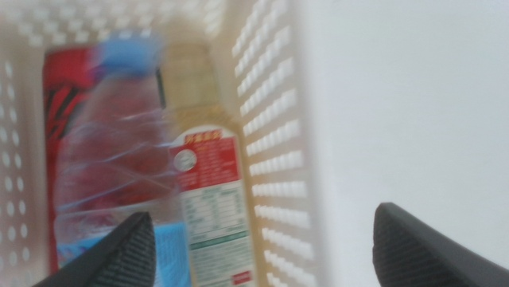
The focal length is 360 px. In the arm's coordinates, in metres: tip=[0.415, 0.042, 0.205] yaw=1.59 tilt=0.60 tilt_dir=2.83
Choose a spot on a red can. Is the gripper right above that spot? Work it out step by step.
Red can: pixel (64, 88)
Where the gripper would land: (226, 228)
Error right in the image ≈ -0.099 m
Error up in the image ≈ 0.088 m
Image right, in the arm's axes = (cos(yaw), sin(yaw)) = (cos(1.59), sin(1.59)) = (-0.019, 1.000)
Image up, in the arm's axes = (-sin(yaw), cos(yaw)) = (-1.000, -0.019)
Move = error right × image right + error up × image up = -0.099 × (-0.019, 1.000) + 0.088 × (-1.000, -0.019) = (-0.086, -0.101) m
Goal = tip + move = (0.415, 0.042) + (-0.086, -0.101) = (0.329, -0.059) m
Distance to move = √((-0.086)² + (-0.101)²) = 0.133 m
Lined up (within 0.02 m)? 0.133 ≥ 0.02, so no
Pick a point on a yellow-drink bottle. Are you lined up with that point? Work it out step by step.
Yellow-drink bottle: pixel (202, 159)
Where the gripper would land: (226, 228)
Error right in the image ≈ -0.015 m
Error up in the image ≈ 0.041 m
Image right, in the arm's axes = (cos(yaw), sin(yaw)) = (cos(1.59), sin(1.59)) = (-0.019, 1.000)
Image up, in the arm's axes = (-sin(yaw), cos(yaw)) = (-1.000, -0.019)
Move = error right × image right + error up × image up = -0.015 × (-0.019, 1.000) + 0.041 × (-1.000, -0.019) = (-0.041, -0.016) m
Goal = tip + move = (0.415, 0.042) + (-0.041, -0.016) = (0.374, 0.026) m
Distance to move = √((-0.041)² + (-0.016)²) = 0.044 m
Lined up (within 0.02 m)? 0.044 ≥ 0.02, so no
